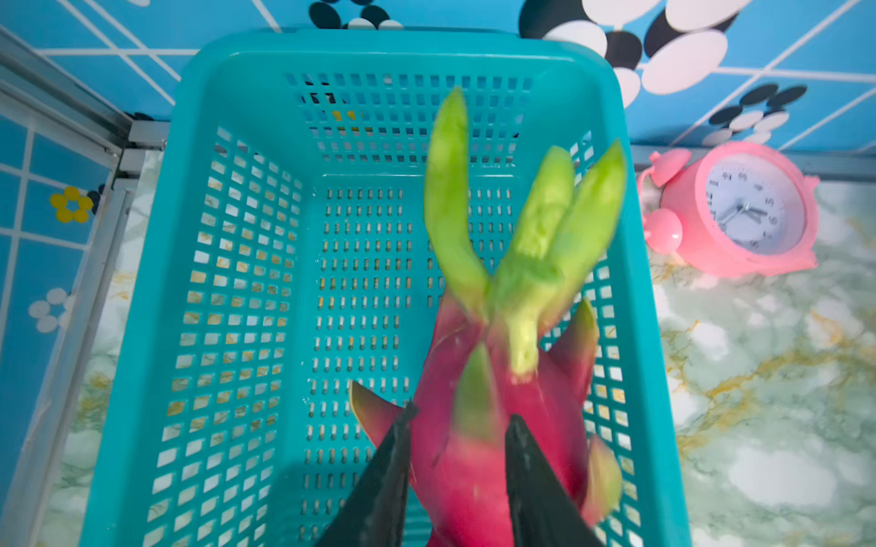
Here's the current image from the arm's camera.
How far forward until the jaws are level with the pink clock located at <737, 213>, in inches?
7.2 in.
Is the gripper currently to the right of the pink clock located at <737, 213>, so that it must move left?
No.
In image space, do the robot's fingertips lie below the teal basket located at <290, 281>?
Yes.
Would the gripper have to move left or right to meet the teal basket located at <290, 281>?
Left.
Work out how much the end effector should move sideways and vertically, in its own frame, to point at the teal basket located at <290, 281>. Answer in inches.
5.2 in to the left, 1.6 in down.
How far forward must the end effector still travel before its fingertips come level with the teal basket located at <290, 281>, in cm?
15.1 cm.
